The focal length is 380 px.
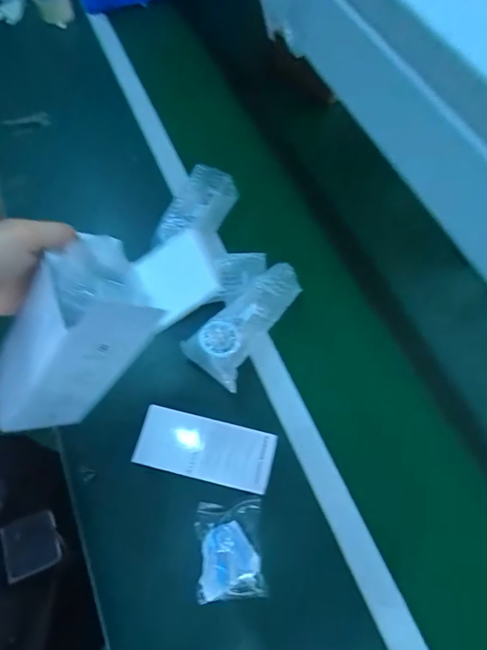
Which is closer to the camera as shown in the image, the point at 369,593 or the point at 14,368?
the point at 14,368

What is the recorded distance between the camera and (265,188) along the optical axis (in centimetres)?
74.7

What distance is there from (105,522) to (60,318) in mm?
402

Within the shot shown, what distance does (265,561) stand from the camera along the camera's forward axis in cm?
55.5

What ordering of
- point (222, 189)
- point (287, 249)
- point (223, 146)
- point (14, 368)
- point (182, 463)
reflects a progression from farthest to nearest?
point (223, 146) → point (287, 249) → point (222, 189) → point (182, 463) → point (14, 368)

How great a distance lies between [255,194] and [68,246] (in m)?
0.545

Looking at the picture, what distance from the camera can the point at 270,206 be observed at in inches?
30.70

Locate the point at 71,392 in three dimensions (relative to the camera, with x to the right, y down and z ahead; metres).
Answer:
(-0.155, 0.061, 0.339)

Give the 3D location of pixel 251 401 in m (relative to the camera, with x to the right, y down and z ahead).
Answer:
(0.011, 0.115, 0.566)

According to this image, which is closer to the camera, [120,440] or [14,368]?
[14,368]

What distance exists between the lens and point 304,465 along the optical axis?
1.807ft

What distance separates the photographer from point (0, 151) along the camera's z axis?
0.786 m

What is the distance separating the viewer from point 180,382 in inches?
22.87

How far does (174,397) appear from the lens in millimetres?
582

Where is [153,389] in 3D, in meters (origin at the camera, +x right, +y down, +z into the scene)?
(-0.138, 0.100, 0.581)

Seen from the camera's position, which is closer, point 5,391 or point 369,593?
point 5,391

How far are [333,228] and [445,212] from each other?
0.260m

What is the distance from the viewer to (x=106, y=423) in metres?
0.570

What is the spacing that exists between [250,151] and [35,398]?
1203 millimetres

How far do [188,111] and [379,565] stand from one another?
1.458 meters

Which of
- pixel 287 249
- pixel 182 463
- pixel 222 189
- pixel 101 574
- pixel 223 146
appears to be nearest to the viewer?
pixel 182 463

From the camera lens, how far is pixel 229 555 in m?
0.459

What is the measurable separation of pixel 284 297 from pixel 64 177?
1.842 ft
